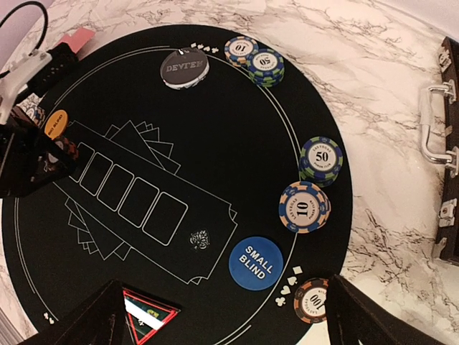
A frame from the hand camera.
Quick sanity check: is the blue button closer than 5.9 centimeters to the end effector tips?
no

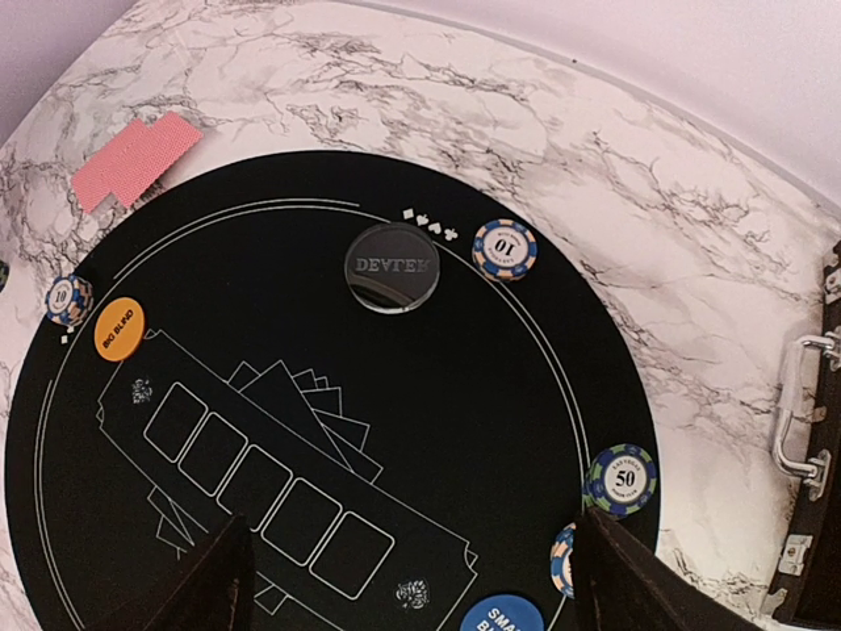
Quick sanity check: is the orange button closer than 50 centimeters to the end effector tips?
yes

